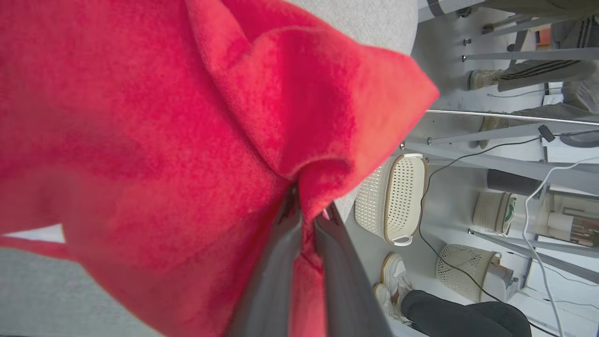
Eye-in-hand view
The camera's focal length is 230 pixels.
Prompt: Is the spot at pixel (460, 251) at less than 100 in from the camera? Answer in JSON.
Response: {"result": true}

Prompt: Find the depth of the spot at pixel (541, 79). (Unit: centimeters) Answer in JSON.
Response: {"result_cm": 110.9}

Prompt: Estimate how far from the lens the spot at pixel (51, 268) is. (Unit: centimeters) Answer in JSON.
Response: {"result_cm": 12.4}

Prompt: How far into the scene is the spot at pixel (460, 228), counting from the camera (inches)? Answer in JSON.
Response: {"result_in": 63.9}

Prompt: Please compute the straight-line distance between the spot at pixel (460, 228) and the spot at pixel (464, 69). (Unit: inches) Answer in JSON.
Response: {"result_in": 42.5}

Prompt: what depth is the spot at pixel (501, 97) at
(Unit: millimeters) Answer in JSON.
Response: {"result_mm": 1685}

